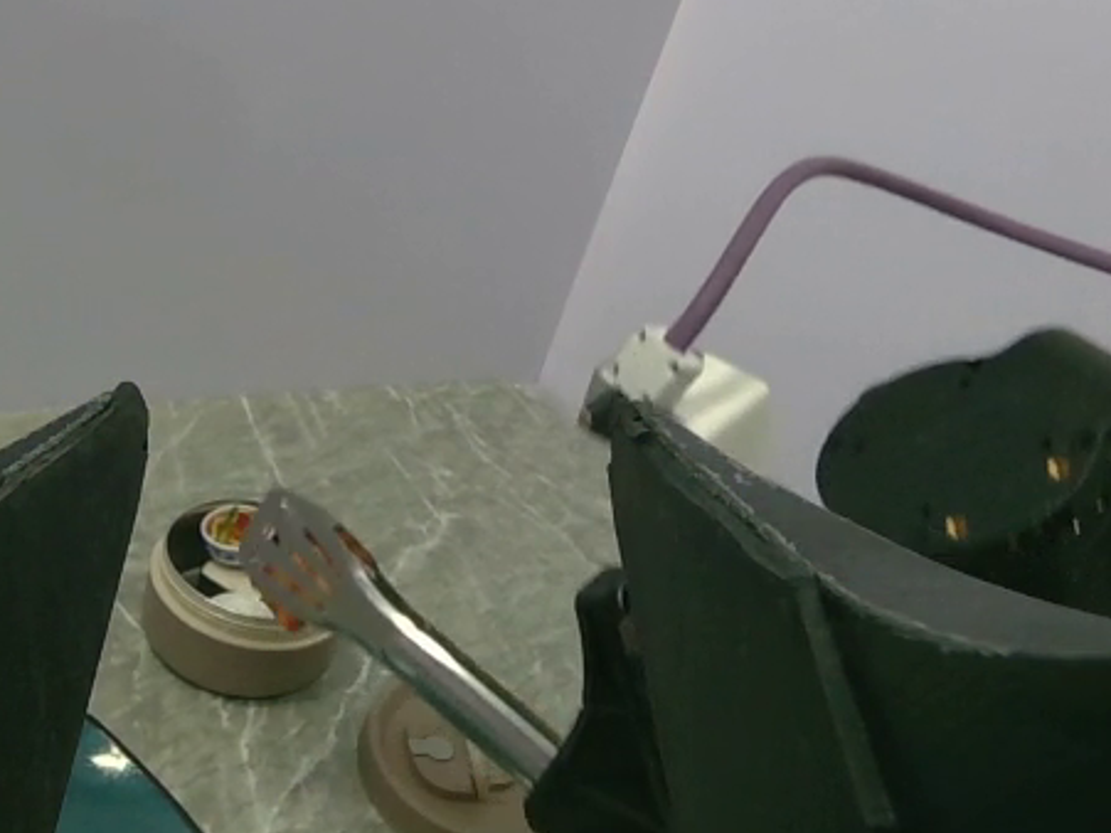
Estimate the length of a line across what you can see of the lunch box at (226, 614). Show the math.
True size: about 10.9 cm
Edge pixels: (174, 523), (273, 696)
Apparent size = sqrt((273 - 174)^2 + (696 - 523)^2) = 199 px
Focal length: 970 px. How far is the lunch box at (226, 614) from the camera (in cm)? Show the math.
Depth = focal length * true size / apparent size = 970 * 10.9 / 199 = 53.1 cm
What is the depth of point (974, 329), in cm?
73.7
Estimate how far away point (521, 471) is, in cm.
85.3
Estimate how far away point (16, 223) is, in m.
0.650
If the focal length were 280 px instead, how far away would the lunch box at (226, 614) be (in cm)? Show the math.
Depth = focal length * true size / apparent size = 280 * 10.9 / 199 = 15.3 cm
